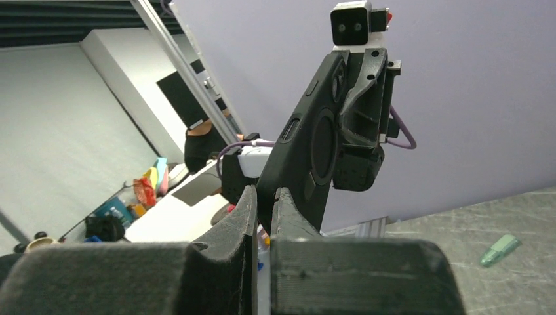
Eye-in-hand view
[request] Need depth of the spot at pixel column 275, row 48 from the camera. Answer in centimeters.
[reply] roughly 77.3cm
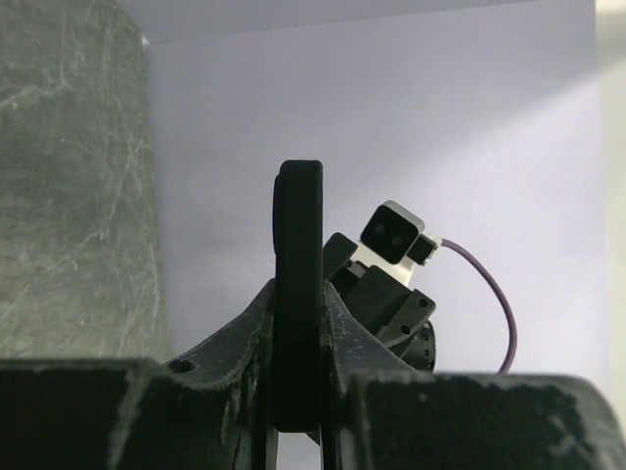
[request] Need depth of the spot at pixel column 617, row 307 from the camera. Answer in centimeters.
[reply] roughly 88.4cm
